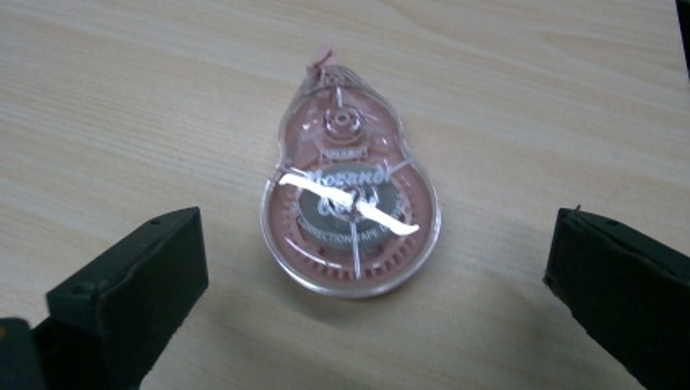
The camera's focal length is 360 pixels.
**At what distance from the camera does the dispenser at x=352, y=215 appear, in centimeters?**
10.4 cm

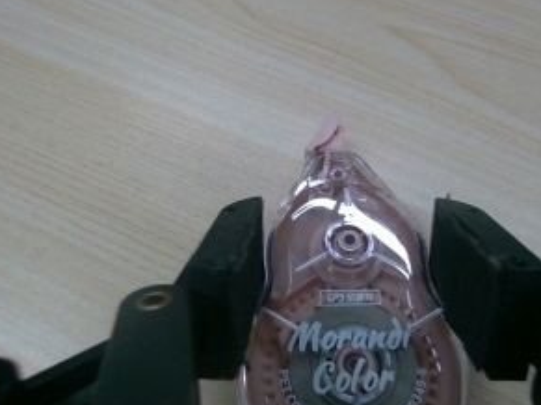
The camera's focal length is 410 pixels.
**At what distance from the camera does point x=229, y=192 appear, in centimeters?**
12.3 cm

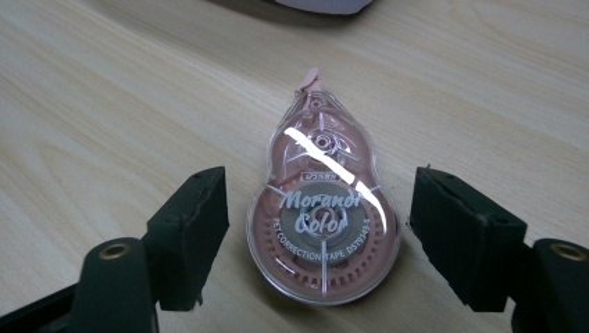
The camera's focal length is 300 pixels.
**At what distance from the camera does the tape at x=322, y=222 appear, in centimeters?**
9.7 cm

